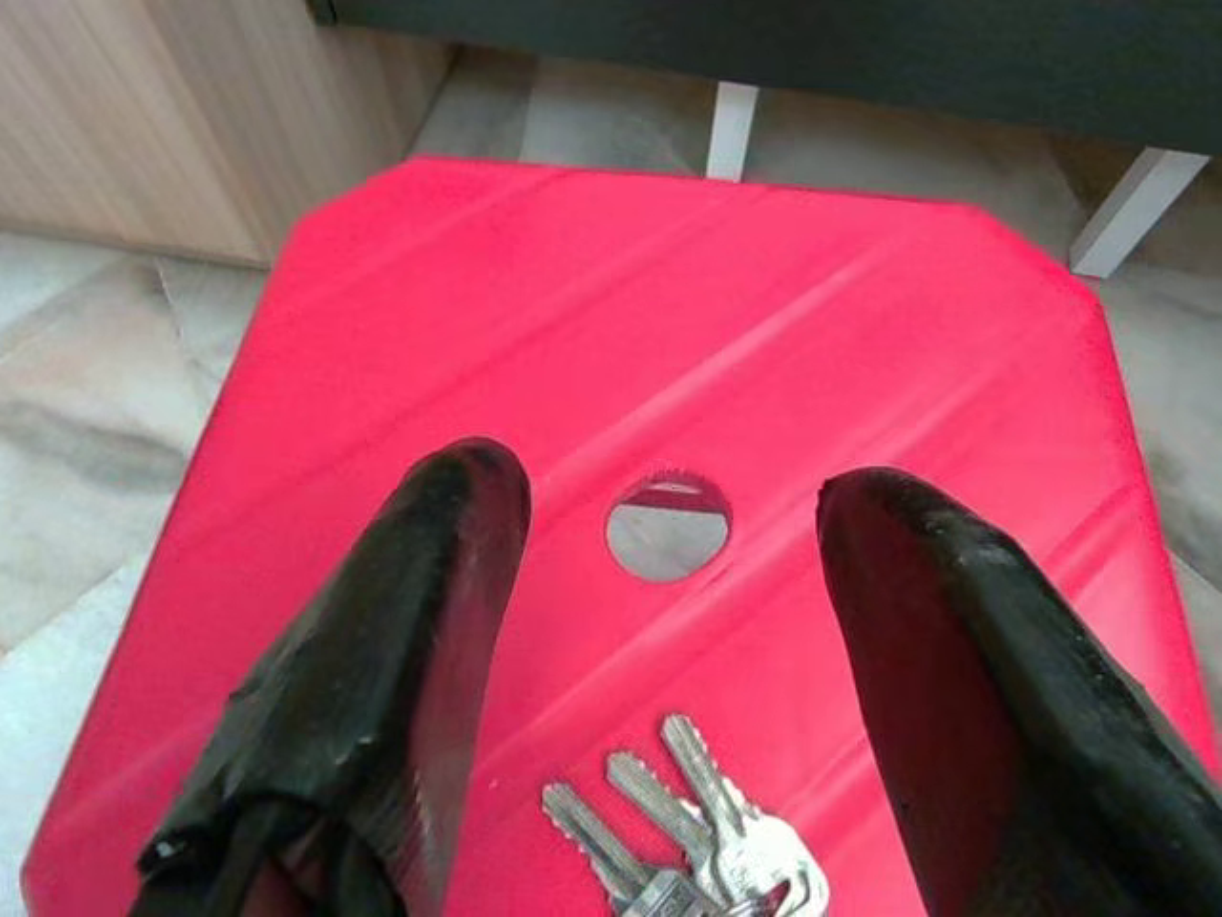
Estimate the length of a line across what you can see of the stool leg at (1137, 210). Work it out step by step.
True span: about 5.2 cm
Opposite edges: (1114, 191), (1153, 224)
Span in pixels = sqrt((1153 - 1114)^2 + (224 - 191)^2) = 51 px
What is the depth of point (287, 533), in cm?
19.3
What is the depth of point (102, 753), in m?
0.17
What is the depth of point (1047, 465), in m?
0.20
